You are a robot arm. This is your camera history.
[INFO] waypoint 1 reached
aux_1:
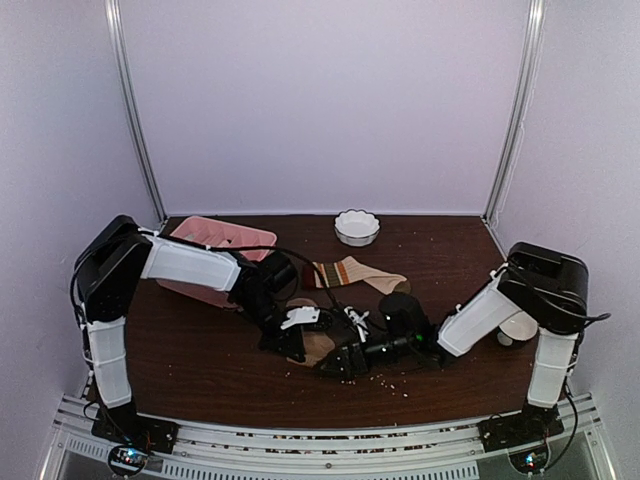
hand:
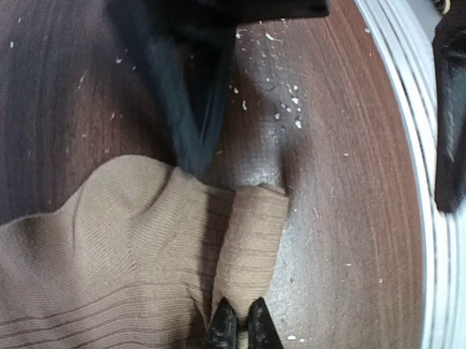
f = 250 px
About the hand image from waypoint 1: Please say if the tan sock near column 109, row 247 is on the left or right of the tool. left
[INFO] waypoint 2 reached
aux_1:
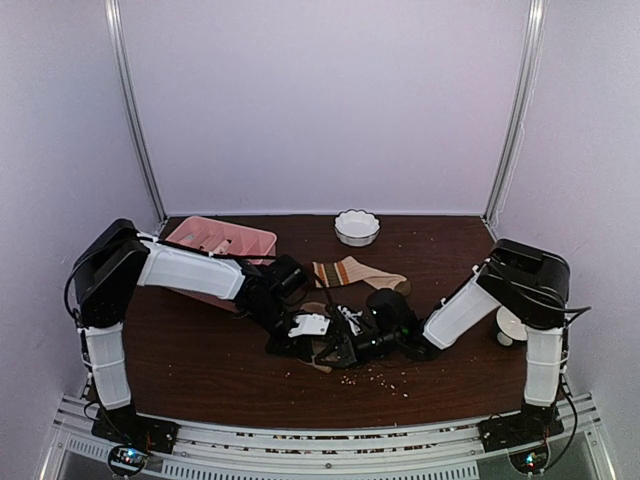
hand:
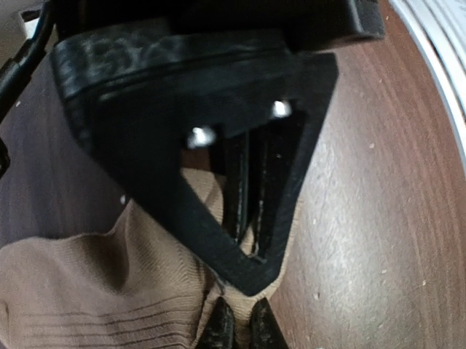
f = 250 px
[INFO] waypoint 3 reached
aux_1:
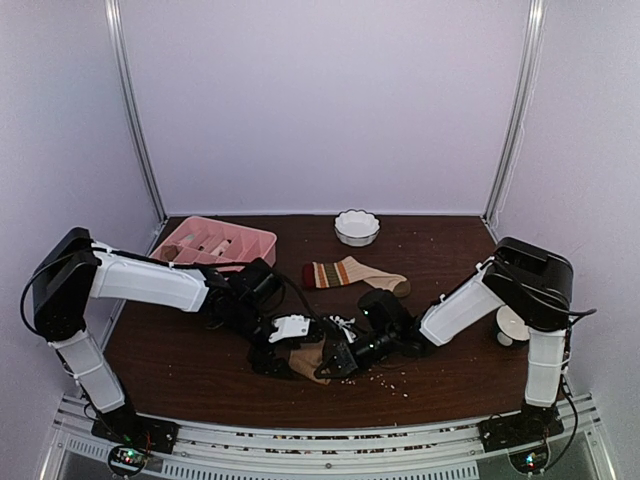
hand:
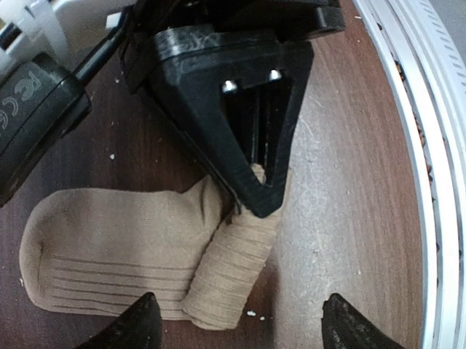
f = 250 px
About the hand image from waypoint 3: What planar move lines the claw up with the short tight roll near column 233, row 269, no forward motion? left: 4 mm; up: 5 mm
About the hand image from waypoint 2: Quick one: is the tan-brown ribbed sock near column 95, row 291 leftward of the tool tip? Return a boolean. true
